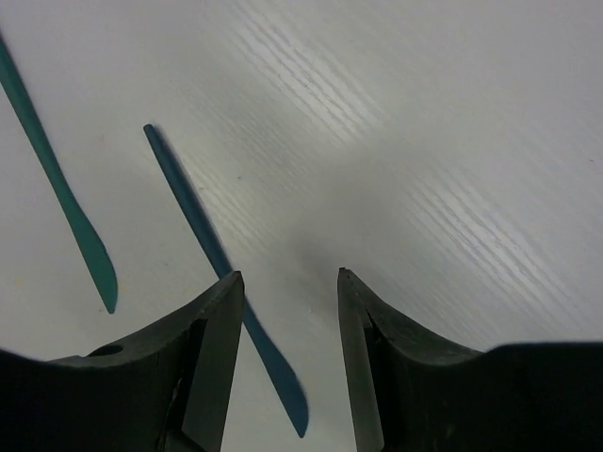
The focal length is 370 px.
A straight line from the teal knife seen at (57, 188) to the dark blue knife seen at (203, 231) would be 91 millimetres long.
The depth of the point at (555, 24) is 154 millimetres.
Of the teal knife seen at (57, 188) and the point at (580, 149), the one sitting further away is the teal knife seen at (57, 188).
In camera coordinates, the dark blue knife seen at (203, 231) has a depth of 196 millimetres.
In camera coordinates, the point at (3, 275) has a depth of 229 millimetres.
As far as I can tell, the point at (461, 153) is 169 millimetres from the camera.
